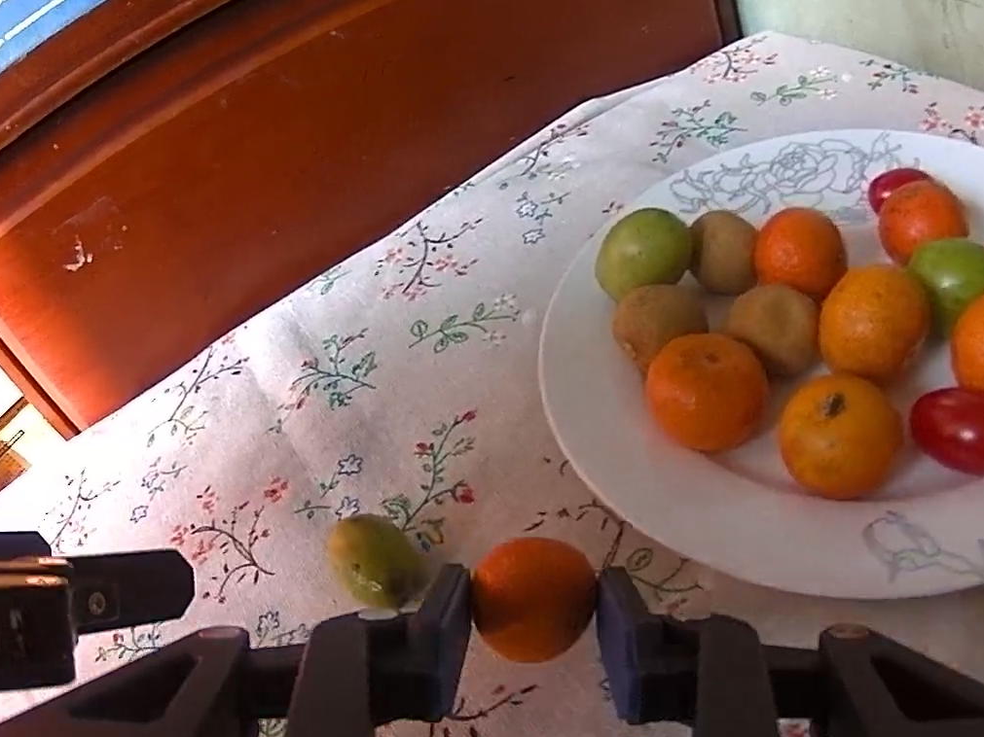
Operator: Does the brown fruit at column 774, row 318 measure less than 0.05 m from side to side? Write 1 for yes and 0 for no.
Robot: 1
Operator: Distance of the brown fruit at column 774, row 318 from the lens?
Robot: 0.192 m
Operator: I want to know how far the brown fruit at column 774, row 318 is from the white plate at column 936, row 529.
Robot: 0.074 m
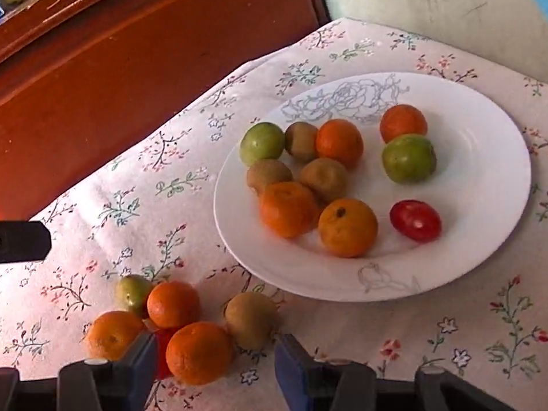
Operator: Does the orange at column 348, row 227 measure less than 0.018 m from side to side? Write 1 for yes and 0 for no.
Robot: 0
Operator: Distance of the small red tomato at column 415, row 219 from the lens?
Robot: 0.199 m
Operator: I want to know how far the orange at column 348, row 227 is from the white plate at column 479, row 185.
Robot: 0.087 m
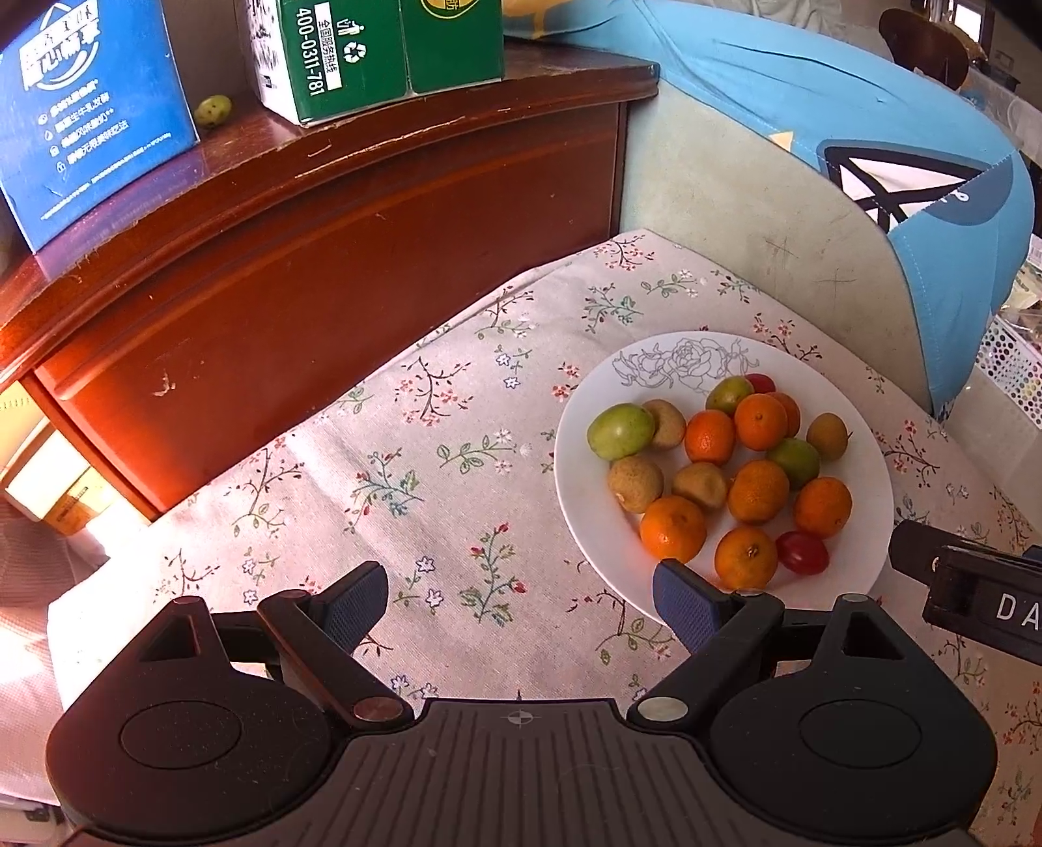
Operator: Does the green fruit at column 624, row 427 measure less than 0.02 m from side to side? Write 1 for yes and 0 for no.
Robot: 0
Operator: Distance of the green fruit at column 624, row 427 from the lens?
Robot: 0.238 m
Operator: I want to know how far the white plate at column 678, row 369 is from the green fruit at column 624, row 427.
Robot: 0.084 m
